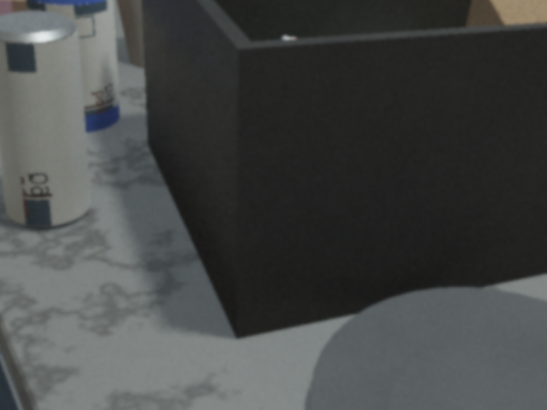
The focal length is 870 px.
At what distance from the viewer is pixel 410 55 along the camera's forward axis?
17.40 inches

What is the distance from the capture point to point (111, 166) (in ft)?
2.215

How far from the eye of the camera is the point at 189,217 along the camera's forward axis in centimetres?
58.0

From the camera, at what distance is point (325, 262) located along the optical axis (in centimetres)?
48.9

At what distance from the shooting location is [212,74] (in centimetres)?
46.7

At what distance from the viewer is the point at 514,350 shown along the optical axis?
0.479 meters

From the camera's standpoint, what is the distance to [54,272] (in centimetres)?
55.3

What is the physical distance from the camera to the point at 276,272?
482mm
